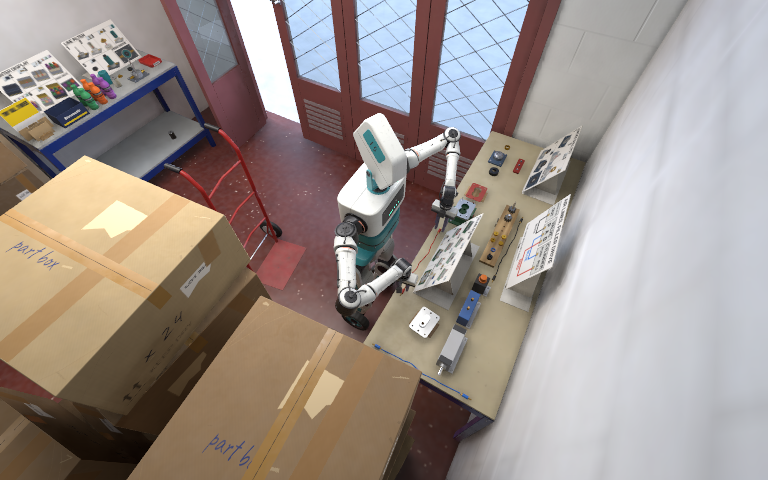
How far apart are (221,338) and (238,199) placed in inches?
85.86

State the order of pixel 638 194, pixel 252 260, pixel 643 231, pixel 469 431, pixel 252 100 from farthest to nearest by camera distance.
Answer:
pixel 252 100 > pixel 252 260 > pixel 469 431 > pixel 638 194 > pixel 643 231

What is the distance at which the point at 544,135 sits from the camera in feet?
7.639

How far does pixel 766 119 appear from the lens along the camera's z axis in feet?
1.850

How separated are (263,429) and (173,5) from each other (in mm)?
2932

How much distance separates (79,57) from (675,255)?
12.383ft

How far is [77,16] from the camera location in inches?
106.26

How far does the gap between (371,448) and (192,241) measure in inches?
30.33

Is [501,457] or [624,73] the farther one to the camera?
[624,73]

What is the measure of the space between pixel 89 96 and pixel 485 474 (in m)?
3.309

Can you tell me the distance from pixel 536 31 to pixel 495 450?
2032 mm

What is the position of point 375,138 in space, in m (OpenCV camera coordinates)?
(-0.031, -0.365, 1.285)

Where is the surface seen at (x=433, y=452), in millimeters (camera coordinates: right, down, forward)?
(295, 1265, 2130)

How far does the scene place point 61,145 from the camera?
97.73 inches

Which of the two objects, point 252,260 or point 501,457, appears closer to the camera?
point 501,457

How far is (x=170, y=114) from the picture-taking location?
3.563 m

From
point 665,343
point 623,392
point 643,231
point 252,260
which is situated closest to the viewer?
point 665,343

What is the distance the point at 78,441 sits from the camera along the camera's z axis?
4.136ft

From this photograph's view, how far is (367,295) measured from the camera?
1348mm

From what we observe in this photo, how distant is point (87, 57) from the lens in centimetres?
274.2

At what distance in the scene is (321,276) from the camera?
2801 millimetres

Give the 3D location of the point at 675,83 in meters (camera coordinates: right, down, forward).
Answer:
(0.938, -0.504, 1.152)

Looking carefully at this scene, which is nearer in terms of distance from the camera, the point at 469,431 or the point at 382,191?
the point at 382,191
